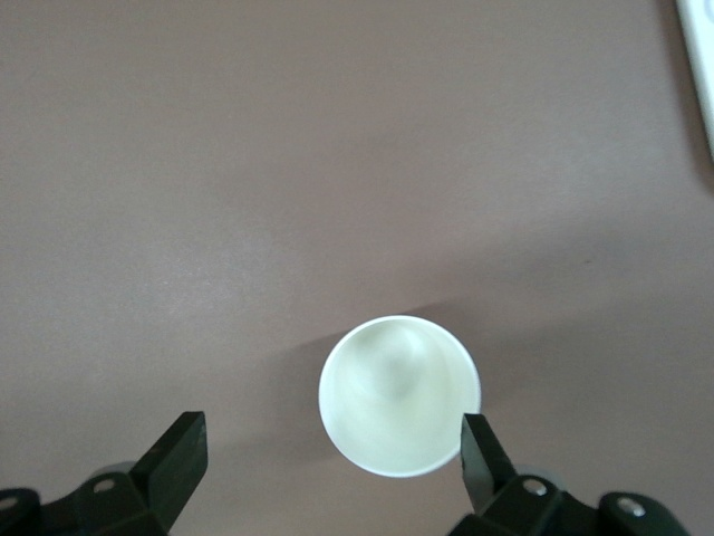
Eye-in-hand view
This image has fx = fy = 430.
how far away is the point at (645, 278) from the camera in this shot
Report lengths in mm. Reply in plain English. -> Approximately 291 mm.
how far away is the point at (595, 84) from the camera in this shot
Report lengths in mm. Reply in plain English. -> Approximately 291 mm.
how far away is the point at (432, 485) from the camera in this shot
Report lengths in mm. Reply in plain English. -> Approximately 289 mm.
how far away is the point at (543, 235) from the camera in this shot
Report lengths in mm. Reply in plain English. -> Approximately 291 mm.
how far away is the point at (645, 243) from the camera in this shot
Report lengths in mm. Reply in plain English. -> Approximately 291 mm.
